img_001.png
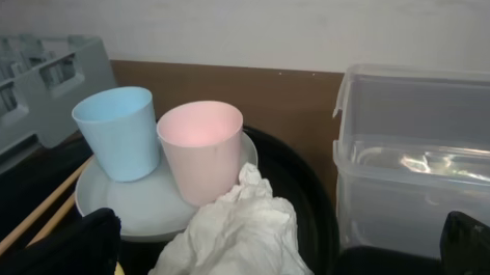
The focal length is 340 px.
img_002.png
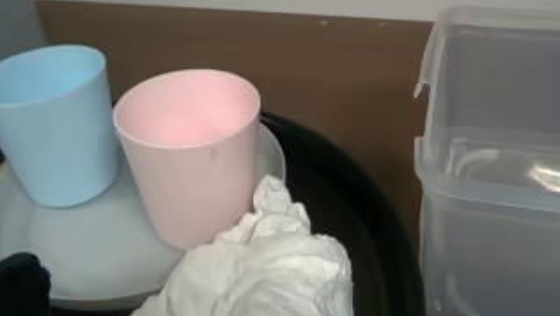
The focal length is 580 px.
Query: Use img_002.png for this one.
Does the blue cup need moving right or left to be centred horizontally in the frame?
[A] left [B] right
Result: B
